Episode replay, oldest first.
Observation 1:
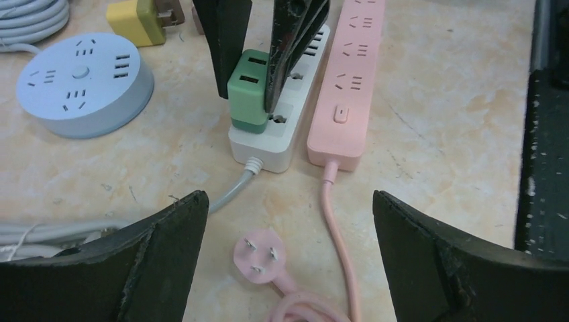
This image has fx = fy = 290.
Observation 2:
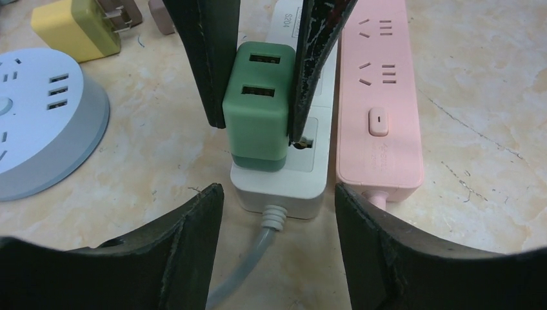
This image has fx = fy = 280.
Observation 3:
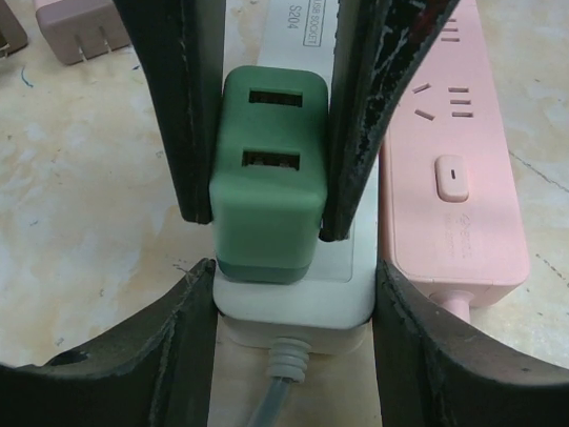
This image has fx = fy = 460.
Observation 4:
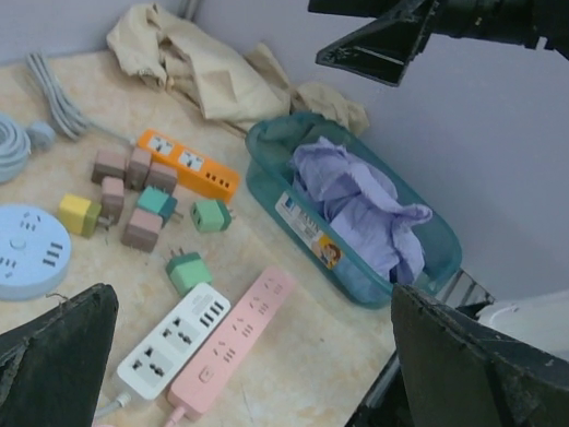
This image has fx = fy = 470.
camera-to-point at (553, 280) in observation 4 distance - 80.9 cm.
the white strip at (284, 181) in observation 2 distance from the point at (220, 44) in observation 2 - 7.0 cm.
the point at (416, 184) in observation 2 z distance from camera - 13.7 cm.
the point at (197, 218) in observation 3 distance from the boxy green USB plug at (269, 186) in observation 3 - 1.9 cm.
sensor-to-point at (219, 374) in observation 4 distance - 48.8 cm.
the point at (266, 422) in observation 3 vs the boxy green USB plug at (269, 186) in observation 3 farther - The point at (266, 422) in observation 3.
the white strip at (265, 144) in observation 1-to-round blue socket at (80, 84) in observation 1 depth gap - 3.7 cm.
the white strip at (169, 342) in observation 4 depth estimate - 48.6 cm.
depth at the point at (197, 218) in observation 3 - 10.2 cm.
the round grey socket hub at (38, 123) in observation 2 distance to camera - 17.1 cm.
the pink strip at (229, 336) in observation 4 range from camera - 52.6 cm.
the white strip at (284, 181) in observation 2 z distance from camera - 13.6 cm.
